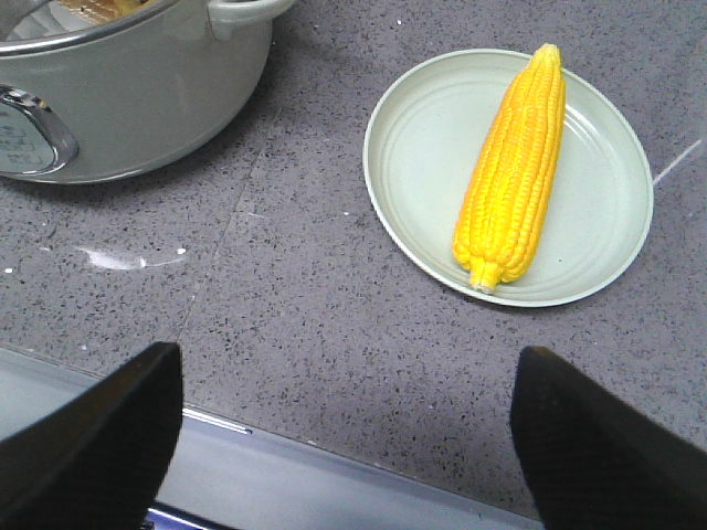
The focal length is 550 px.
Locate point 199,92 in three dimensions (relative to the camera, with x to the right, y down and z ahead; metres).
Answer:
(-0.086, -0.088, 0.308)

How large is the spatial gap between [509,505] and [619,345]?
12.5 cm

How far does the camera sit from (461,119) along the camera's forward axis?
403 millimetres

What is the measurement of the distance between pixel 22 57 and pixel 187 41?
73 millimetres

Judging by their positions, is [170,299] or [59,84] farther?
[170,299]

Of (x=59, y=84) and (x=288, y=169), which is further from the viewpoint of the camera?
(x=288, y=169)

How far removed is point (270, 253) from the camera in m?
0.357

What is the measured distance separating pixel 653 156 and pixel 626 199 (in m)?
0.065

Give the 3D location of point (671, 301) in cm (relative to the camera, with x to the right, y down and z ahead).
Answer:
(21.4, 3.6, 37.2)

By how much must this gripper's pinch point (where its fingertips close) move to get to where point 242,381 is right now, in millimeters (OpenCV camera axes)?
(-65, 48, 203)

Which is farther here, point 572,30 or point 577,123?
point 572,30

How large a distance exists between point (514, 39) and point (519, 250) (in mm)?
216

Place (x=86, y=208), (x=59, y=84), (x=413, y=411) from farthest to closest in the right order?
(x=86, y=208)
(x=413, y=411)
(x=59, y=84)

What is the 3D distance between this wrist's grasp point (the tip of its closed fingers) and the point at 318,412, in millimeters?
212

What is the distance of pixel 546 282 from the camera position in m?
0.350

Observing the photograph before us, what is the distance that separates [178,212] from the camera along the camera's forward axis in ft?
1.186

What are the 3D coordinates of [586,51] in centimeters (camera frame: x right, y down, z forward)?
(19.0, -16.2, 45.1)

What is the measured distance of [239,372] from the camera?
1.067 ft

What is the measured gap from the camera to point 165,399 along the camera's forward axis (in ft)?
0.355

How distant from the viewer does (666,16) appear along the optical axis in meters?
0.478

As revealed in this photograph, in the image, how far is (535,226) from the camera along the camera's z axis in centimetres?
33.0

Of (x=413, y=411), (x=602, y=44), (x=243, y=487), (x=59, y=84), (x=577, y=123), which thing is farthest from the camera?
(x=602, y=44)

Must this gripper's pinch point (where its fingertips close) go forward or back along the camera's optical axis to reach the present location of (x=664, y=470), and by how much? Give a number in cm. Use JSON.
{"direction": "back", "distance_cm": 4.7}

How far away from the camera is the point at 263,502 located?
11.71 inches

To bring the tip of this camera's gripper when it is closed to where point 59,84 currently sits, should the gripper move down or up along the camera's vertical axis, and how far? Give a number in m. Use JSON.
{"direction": "up", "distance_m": 0.107}

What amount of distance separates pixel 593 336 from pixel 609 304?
0.026 meters

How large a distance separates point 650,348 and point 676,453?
0.316 meters
